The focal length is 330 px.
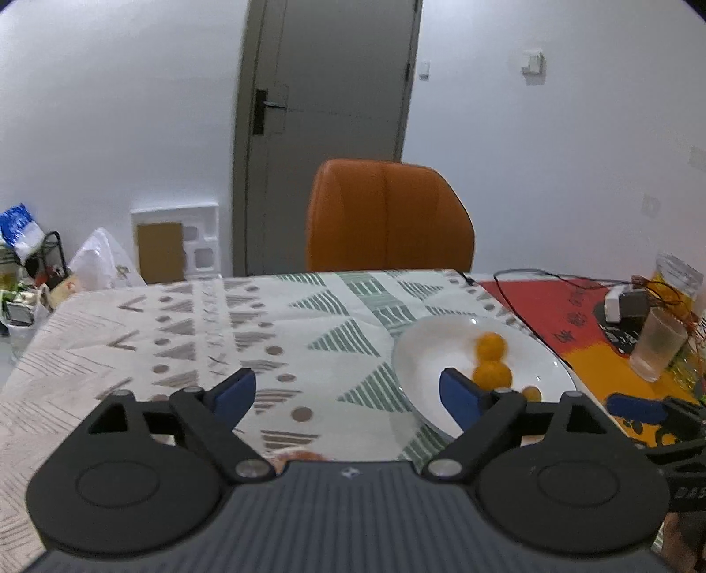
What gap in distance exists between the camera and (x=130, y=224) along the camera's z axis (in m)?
1.362

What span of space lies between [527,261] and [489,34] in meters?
0.938

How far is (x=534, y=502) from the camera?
4.4 centimetres

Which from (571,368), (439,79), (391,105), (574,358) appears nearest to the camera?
(571,368)

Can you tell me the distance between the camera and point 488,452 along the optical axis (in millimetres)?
66

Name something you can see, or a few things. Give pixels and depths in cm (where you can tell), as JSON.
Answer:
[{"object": "plate", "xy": [423, 352], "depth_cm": 34.4}, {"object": "charger", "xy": [626, 304], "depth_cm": 48.1}, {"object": "orange chair", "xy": [388, 220], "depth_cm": 81.8}, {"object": "plastic cup", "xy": [657, 348]}]

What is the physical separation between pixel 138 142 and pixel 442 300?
153.4 cm

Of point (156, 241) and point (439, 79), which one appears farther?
point (156, 241)

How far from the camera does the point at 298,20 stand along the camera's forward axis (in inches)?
45.52

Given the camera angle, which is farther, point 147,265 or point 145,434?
point 147,265

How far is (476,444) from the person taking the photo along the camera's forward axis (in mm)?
68

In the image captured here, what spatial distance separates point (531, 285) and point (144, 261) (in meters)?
1.633

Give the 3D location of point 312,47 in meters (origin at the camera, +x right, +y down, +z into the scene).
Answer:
(-0.181, -1.202, 1.257)

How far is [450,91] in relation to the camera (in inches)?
48.34

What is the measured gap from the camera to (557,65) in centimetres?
69.7

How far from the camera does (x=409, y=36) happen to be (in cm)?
135.2

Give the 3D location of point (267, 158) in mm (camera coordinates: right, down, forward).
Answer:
(-403, -669, 1474)

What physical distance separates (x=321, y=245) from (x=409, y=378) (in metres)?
0.428
